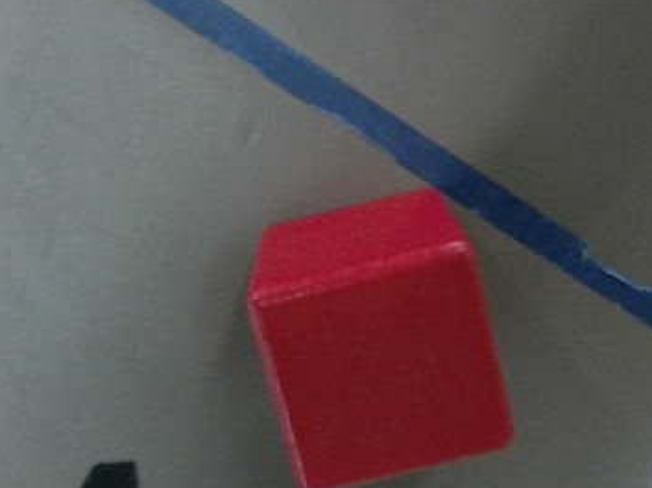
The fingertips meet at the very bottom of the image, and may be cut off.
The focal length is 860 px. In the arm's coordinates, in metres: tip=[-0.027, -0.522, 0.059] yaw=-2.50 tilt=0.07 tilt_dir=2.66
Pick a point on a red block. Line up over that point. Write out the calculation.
Red block: at (377, 341)
Where the gripper would land: (380, 415)
Error right in the image ≈ 0.000 m
Error up in the image ≈ 0.016 m
Image right, in the arm's axes = (cos(yaw), sin(yaw)) = (cos(-2.50), sin(-2.50)) = (-0.801, -0.598)
Image up, in the arm's axes = (-sin(yaw), cos(yaw)) = (0.598, -0.801)
Move = error right × image right + error up × image up = 0.000 × (-0.801, -0.598) + 0.016 × (0.598, -0.801) = (0.010, -0.013) m
Target = tip + move = (-0.027, -0.522) + (0.010, -0.013) = (-0.017, -0.535) m
Length of the move = √(0.010² + (-0.013)²) = 0.016 m
Lined up already (within 0.02 m)? 0.016 < 0.02, so yes
